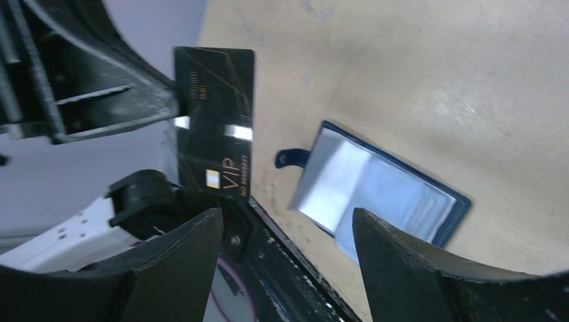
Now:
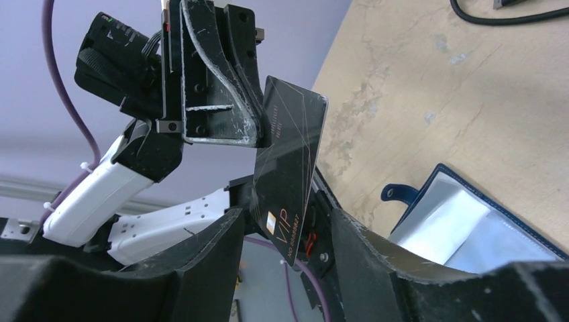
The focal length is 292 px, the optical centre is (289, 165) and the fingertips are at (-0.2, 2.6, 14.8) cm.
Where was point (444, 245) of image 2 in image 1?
[339, 198]
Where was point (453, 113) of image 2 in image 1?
[328, 70]
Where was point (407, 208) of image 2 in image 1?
[302, 171]
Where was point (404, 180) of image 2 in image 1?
[295, 144]
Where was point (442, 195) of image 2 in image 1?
[329, 150]
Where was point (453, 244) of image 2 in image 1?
[347, 195]
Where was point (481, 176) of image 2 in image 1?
[359, 124]
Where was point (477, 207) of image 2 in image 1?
[360, 155]
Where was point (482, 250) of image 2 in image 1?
[369, 192]
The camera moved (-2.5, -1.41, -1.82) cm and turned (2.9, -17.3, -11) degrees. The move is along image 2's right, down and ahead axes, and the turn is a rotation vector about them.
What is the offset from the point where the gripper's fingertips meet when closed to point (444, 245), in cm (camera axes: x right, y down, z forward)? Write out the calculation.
Match in image 1: (339, 198)
Lens distortion: small, but the shift is too small to rely on once the turn is undone
Depth ≈ 27.2 cm
Right of the camera ≈ 14.5 cm
Down from the camera ≈ 7.6 cm
Offset = (right, down, depth) - fingertips = (14.5, 7.6, 27.2) - (-0.2, 2.6, 14.8) = (14.7, 5.0, 12.4) cm
Would closing now pinch that exact spot? no
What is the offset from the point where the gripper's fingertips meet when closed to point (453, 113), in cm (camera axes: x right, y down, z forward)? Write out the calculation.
Match in image 1: (328, 70)
Lens distortion: small
With the camera's turn undone = (328, 70) rotated by (-2.9, 17.3, 11) degrees = (441, 96)
Disparity in y = 96 - 113 = -17 px
Pixels from centre = 96 - 165 = -69 px
Depth = (focal length · move down - pixels from centre · move ahead) / disparity = (292 · (-1.41) - (-69) · (-1.82)) / (-17) = (-411.72 - 125.58) / (-17) = -537.3 / (-17) = 31.6 cm
Right of the camera ≈ 17.9 cm
Down from the camera ≈ -5.6 cm
Offset = (right, down, depth) - fingertips = (17.9, -5.6, 31.6) - (-0.2, 2.6, 14.8) = (18.1, -8.2, 16.8) cm
Would closing now pinch that exact spot? no
